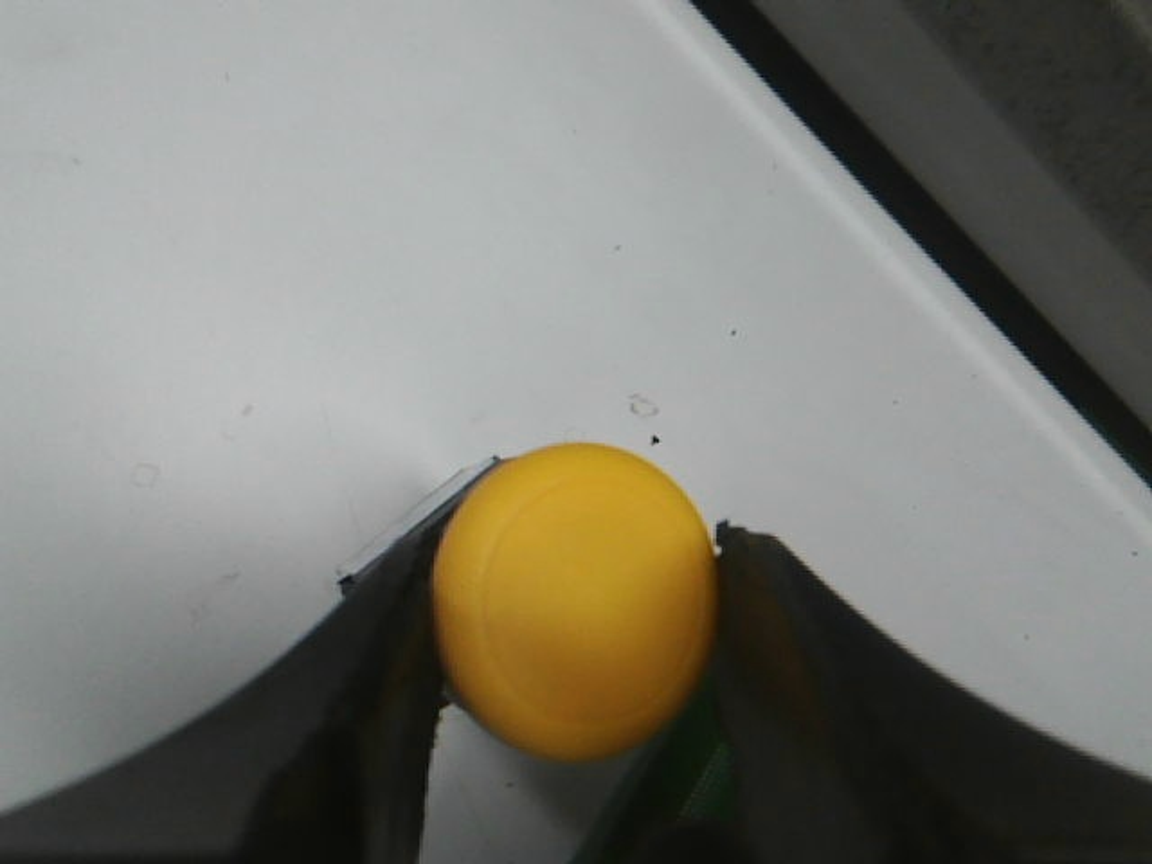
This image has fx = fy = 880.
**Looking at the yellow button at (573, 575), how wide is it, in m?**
0.04 metres

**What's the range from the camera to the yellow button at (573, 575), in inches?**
4 inches

